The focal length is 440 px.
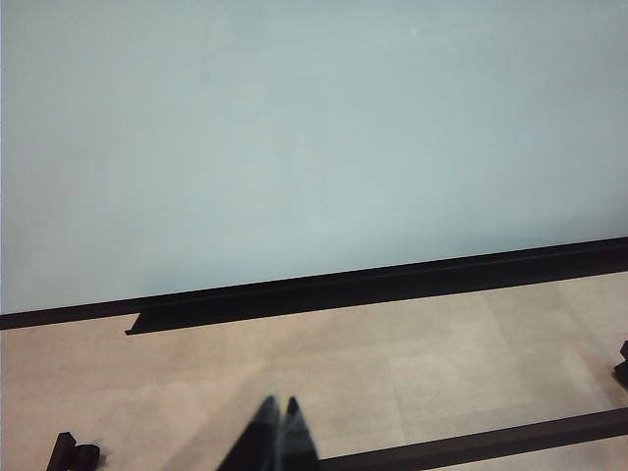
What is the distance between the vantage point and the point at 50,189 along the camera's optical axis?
37.1cm

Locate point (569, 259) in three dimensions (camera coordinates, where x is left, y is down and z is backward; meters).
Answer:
(-0.246, 0.023, -0.445)

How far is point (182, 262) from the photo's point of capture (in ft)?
1.403

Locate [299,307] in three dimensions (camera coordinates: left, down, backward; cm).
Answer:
(2.2, 6.8, -42.6)

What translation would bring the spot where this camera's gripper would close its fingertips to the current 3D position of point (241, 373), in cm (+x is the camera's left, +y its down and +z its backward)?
(5.8, 7.7, -27.9)

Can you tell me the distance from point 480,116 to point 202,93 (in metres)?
0.221

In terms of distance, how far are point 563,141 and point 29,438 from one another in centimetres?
49.5

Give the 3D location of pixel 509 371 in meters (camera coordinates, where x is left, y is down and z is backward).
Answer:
(-0.148, 0.106, -0.353)

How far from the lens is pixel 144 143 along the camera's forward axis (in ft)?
1.162

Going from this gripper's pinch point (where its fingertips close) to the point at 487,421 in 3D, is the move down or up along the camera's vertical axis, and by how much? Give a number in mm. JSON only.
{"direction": "down", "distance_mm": 95}

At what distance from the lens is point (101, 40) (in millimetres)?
309

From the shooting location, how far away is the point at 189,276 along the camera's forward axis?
43.8 centimetres

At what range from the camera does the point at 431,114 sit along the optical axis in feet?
1.179

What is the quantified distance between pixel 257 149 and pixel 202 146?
0.044 m

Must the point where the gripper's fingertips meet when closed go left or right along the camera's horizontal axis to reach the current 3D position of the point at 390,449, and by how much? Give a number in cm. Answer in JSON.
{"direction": "right", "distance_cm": 5.6}

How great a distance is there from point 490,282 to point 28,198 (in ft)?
1.370

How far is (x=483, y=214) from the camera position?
1.396 ft

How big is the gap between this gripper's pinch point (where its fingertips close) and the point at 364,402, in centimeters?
26.6

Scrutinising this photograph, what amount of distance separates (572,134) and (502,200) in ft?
0.256

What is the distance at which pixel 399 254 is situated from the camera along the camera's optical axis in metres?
0.446

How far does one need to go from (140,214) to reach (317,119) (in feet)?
0.579

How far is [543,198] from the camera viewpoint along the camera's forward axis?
1.379 ft
